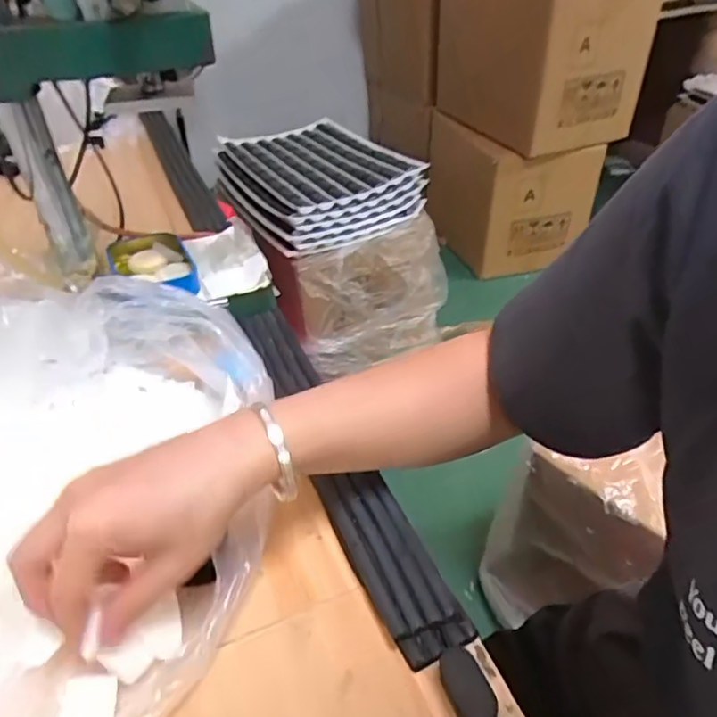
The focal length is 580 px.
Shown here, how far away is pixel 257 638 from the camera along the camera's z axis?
0.324 m

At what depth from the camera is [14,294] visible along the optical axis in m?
0.477

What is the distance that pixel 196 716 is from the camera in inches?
11.54

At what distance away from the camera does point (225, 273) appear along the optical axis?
0.571 meters

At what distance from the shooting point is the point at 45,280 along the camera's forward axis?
1.505 feet

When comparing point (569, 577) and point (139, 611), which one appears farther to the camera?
point (569, 577)

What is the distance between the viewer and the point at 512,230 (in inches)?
80.22

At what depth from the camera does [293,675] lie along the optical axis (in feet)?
1.012

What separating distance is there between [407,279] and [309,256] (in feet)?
0.850

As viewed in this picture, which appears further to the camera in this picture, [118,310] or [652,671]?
[118,310]

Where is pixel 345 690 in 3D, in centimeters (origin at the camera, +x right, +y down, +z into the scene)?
(-0.7, 17.1, 30.1)

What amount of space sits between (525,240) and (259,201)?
3.937ft

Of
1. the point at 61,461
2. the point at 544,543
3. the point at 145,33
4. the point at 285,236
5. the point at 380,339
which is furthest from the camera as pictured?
the point at 380,339

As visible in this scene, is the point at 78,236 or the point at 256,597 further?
the point at 78,236

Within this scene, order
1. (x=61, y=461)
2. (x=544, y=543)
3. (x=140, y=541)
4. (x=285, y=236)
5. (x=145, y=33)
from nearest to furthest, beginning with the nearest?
1. (x=140, y=541)
2. (x=145, y=33)
3. (x=61, y=461)
4. (x=544, y=543)
5. (x=285, y=236)

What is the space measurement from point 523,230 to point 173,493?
196.3cm

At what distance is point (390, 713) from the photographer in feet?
0.953

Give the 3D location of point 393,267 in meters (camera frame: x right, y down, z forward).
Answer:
(0.082, -0.212, 1.357)

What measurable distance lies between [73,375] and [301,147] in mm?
1164

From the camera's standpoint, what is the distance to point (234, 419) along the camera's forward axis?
1.024 ft

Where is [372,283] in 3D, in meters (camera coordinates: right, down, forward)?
(0.032, -0.175, 1.354)

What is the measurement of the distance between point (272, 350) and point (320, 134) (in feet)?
4.063

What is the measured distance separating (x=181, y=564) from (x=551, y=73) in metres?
1.952
